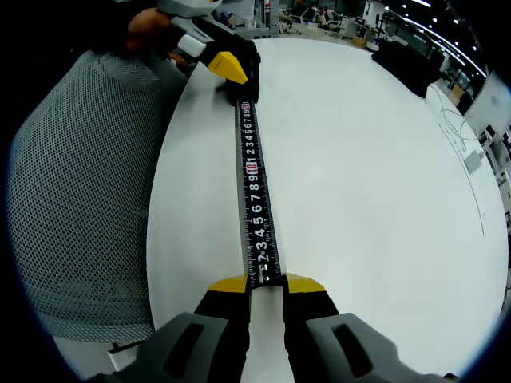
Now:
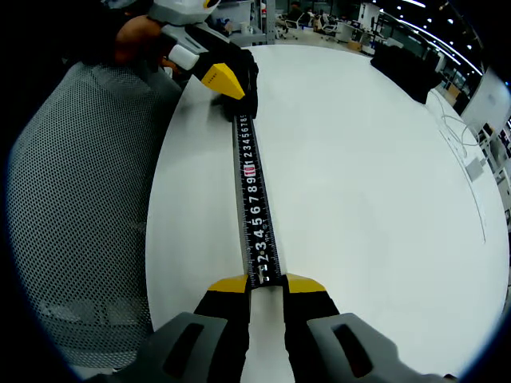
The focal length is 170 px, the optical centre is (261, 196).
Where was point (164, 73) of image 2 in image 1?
[171, 64]
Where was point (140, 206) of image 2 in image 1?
[144, 188]
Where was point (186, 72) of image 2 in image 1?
[193, 59]
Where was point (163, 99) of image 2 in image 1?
[168, 87]
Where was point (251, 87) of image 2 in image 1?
[253, 74]
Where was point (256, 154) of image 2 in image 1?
[260, 136]
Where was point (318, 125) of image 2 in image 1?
[320, 112]
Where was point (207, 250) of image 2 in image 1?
[209, 227]
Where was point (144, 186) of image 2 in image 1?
[148, 169]
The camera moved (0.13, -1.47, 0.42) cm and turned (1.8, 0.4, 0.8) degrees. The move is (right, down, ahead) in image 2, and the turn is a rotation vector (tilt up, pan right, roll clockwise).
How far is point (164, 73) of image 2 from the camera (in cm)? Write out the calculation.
Match in image 1: (171, 64)
Lens distortion: too large to triangulate
Estimated depth ≈ 21.7 cm
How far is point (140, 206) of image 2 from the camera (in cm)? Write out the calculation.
Match in image 1: (144, 188)
Lens distortion: too large to triangulate
Estimated depth ≈ 17.1 cm
